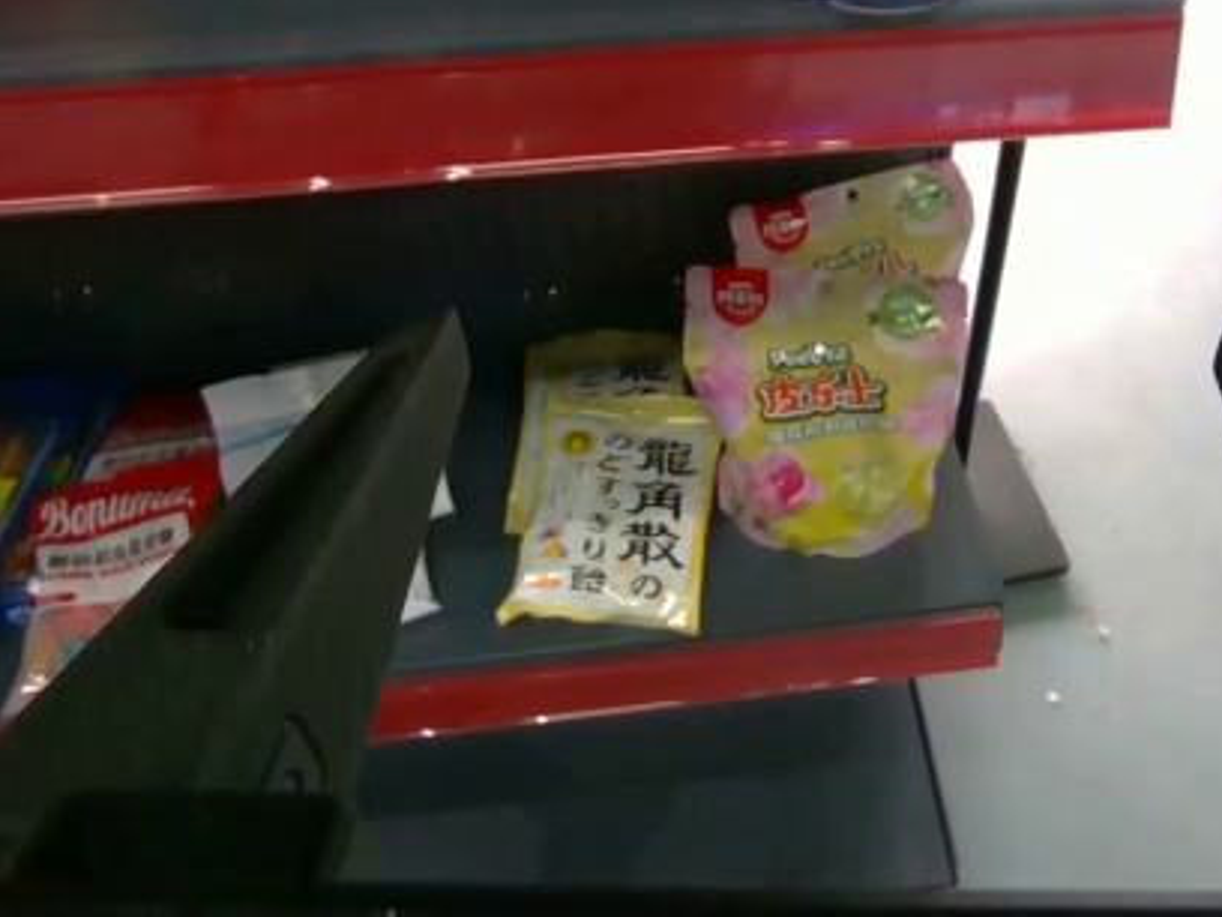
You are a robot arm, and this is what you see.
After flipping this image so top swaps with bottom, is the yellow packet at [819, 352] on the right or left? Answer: Right
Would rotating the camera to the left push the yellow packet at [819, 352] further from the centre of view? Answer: Yes
